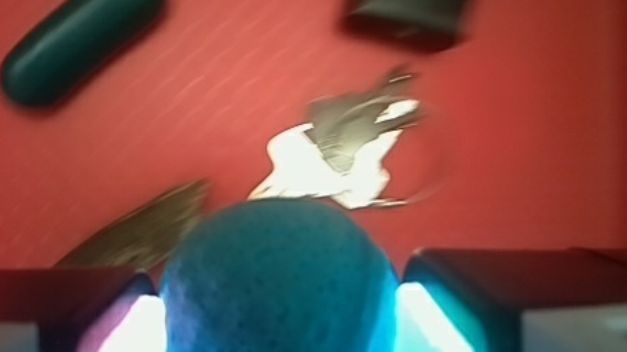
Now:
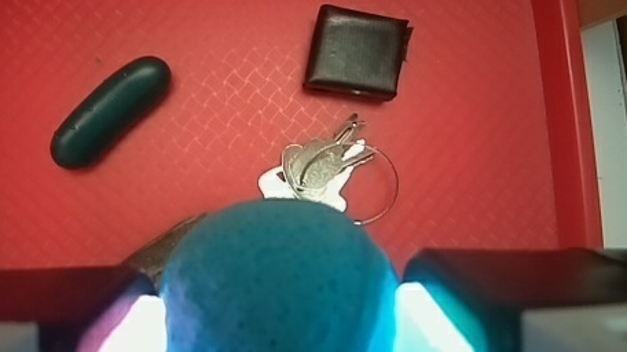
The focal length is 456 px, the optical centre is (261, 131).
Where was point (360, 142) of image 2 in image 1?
[407, 100]
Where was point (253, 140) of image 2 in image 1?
[271, 88]
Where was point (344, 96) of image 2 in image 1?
[392, 39]
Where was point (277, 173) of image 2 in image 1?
[302, 132]
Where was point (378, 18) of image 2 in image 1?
out of view
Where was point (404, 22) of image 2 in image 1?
out of view
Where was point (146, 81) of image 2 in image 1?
[133, 1]
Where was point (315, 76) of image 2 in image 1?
[362, 6]
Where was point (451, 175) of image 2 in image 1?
[511, 149]
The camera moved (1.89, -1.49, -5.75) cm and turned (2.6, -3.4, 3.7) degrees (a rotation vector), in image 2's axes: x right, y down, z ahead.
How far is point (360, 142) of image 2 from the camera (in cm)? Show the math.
Match in image 1: (407, 100)
Lens distortion: small
Corrected for the turn = (407, 100) rotated by (-2.6, 3.4, -3.7) degrees = (435, 110)
Parallax in x = 435 - 360 = 75 px
Pixels from centre = 435 - 261 = 174 px
Depth = (focal length * move right - pixels from centre * move ahead) / parallax = (456 * 1.89 - 174 * (-5.75)) / 75 = (861.84 - (-1000.5)) / 75 = 1862.34 / 75 = 24.8 cm
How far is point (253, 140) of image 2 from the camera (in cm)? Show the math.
Match in image 1: (271, 88)
Lens distortion: small
Corrected for the turn = (271, 88) rotated by (-2.6, 3.4, -3.7) degrees = (296, 107)
Parallax in x = 296 - 253 = 43 px
Pixels from centre = 296 - 261 = 35 px
Depth = (focal length * move right - pixels from centre * move ahead) / parallax = (456 * 1.89 - 35 * (-5.75)) / 43 = (861.84 - (-201.25)) / 43 = 1063.09 / 43 = 24.7 cm
